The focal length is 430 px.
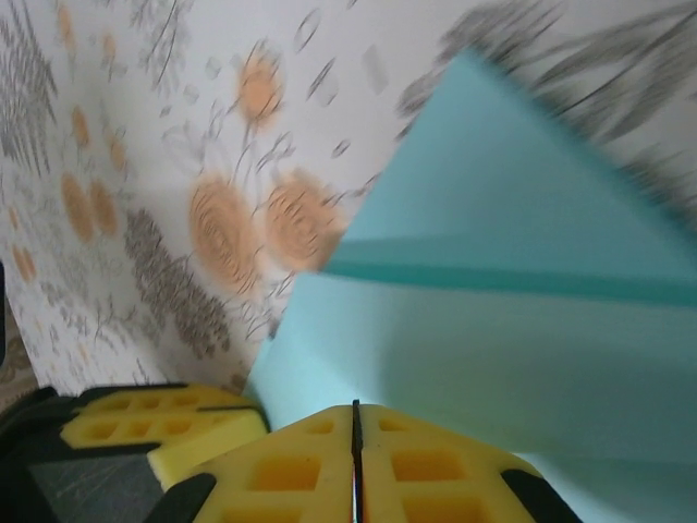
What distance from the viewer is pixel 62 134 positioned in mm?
221

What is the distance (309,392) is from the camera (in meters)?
0.134

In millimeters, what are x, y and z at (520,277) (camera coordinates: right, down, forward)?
(31, 3, 78)

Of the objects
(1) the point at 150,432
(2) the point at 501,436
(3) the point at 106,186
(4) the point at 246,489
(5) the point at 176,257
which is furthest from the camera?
(3) the point at 106,186

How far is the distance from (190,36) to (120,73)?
0.054 metres

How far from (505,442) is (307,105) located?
8.6 cm

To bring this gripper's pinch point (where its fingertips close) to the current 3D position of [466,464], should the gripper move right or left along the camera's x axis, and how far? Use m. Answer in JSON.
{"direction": "right", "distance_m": 0.016}

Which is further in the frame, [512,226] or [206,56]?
[206,56]

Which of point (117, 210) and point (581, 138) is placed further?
point (117, 210)

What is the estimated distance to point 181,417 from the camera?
0.481 ft

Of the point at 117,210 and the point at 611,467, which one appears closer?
the point at 611,467

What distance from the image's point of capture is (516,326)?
7.5 centimetres

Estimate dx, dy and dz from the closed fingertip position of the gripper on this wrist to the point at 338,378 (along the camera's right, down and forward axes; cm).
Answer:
(-0.5, -0.3, 2.6)

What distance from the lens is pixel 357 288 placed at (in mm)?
103

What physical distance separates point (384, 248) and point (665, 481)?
0.064 meters

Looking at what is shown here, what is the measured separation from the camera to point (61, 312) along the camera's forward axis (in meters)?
0.334

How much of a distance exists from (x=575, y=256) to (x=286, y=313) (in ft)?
0.278

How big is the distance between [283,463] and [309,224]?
0.201 feet

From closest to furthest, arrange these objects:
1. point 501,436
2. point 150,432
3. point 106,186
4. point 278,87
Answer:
1. point 501,436
2. point 278,87
3. point 150,432
4. point 106,186

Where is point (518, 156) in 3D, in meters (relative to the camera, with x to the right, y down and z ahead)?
(0.029, -0.018, 0.073)

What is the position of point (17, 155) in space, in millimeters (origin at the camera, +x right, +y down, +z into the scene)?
(-230, -73, 289)

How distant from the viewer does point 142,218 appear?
183 millimetres

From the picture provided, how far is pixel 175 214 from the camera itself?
16.2 cm

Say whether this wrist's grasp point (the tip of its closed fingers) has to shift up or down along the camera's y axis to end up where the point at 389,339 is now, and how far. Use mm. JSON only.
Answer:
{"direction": "up", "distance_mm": 18}

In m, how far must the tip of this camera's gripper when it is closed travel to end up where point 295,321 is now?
0.044

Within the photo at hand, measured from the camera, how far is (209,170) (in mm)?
138
